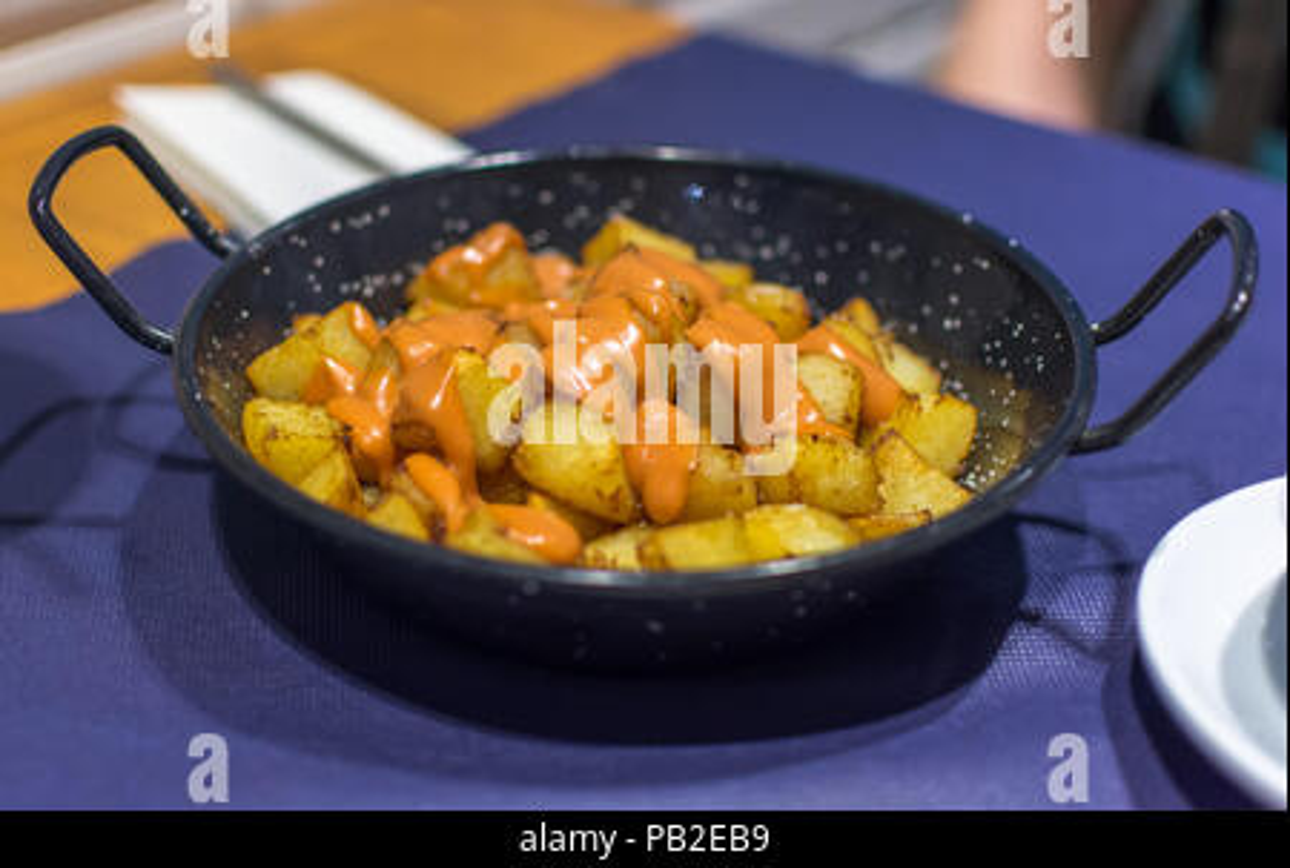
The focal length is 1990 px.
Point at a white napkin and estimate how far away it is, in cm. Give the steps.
Pixel: (273, 147)
Edges: (127, 124), (468, 150)
Span in pixels = √((468 - 127)² + (150 - 124)²) = 342 px
Real span ≈ 10.5 cm
Distance from the camera = focal length × real span / span in pixels = 1990 × 10.5 / 342 = 61.1 cm
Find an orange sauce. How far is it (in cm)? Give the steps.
Pixel: (600, 339)
Edges: (308, 396), (870, 362)
Span in pixels = √((870 - 308)² + (396 - 362)²) = 563 px
Real span ≈ 12.4 cm
Distance from the camera = focal length × real span / span in pixels = 1990 × 12.4 / 563 = 43.8 cm
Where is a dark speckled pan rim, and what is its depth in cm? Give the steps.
Pixel: (614, 577)
Edges: (176, 388), (1087, 413)
Span in pixels = √((1087 - 176)² + (413 - 388)²) = 911 px
Real span ≈ 17.4 cm
Distance from the camera = focal length × real span / span in pixels = 1990 × 17.4 / 911 = 38.0 cm
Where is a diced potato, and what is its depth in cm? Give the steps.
Pixel: (577, 462)
Edges: (526, 419), (637, 514)
Span in pixels = √((637 - 526)² + (514 - 419)²) = 146 px
Real span ≈ 3.0 cm
Distance from the camera = focal length × real span / span in pixels = 1990 × 3.0 / 146 = 40.9 cm
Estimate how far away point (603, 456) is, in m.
0.410
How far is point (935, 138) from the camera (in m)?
0.665
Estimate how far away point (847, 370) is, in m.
0.445
